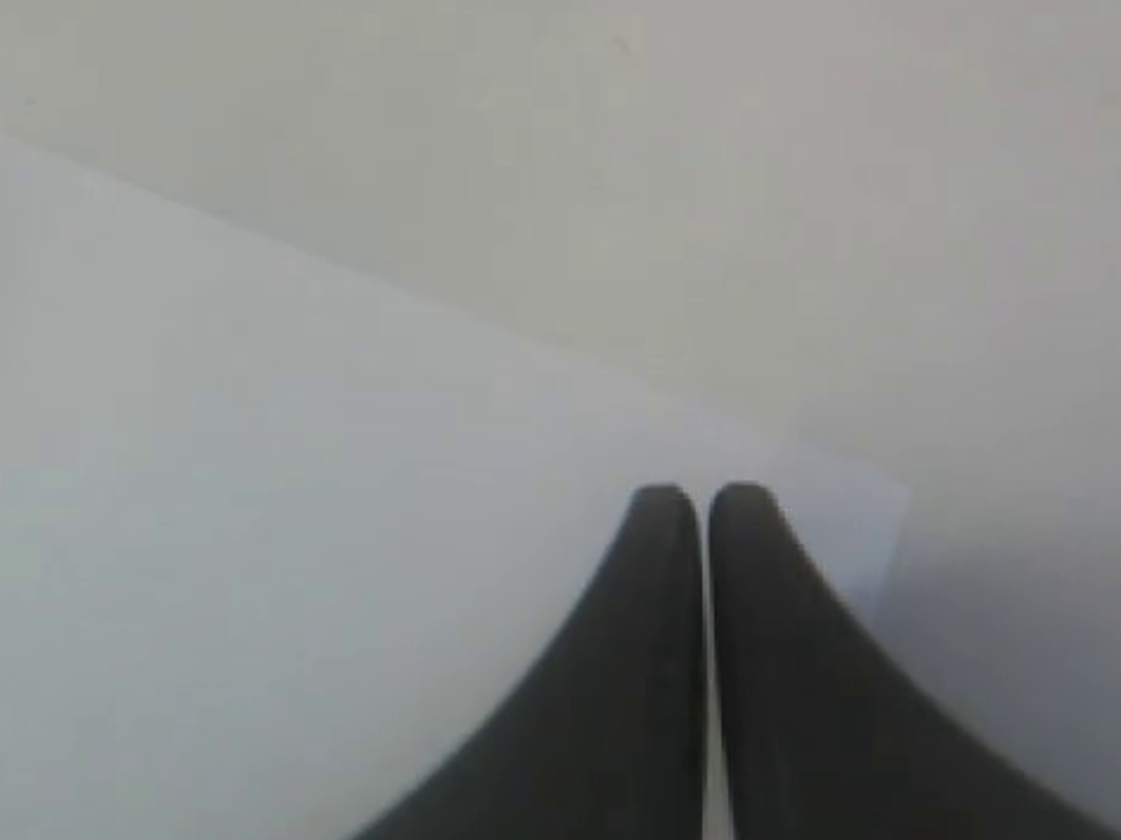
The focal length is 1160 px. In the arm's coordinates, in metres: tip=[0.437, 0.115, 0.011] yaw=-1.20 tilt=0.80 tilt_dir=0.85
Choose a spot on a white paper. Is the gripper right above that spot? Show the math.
White paper: pixel (266, 512)
Going straight down, the gripper lands at: (741, 603)
Gap right in the image: about -0.072 m
Gap up in the image: about 0.014 m
Image right, in the arm's axes = (cos(yaw), sin(yaw)) = (cos(-1.20), sin(-1.20)) = (0.362, -0.932)
Image up, in the arm's axes = (-sin(yaw), cos(yaw)) = (0.932, 0.362)
Move = gap right * image right + gap up * image up = -0.072 * (0.362, -0.932) + 0.014 * (0.932, 0.362) = (-0.013, 0.072) m
New position = tip + move = (0.437, 0.115) + (-0.013, 0.072) = (0.424, 0.187) m
Length of the move = sqrt((-0.013)^2 + 0.072^2) = 0.073 m
Lined up (within 0.02 m)? 0.073 >= 0.02, so no
